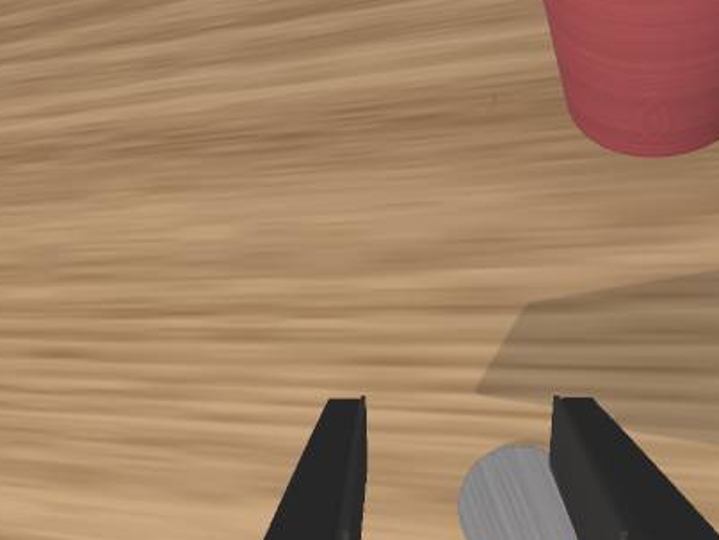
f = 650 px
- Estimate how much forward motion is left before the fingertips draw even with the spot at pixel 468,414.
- 0.02 m
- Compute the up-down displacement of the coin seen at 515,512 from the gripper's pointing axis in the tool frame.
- down by 0.02 m
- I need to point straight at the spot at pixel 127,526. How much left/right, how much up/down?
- left by 0.08 m, then down by 0.04 m
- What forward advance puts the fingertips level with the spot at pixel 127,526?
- 0.02 m
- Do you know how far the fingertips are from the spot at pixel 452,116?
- 0.10 m
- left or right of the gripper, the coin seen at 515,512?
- right
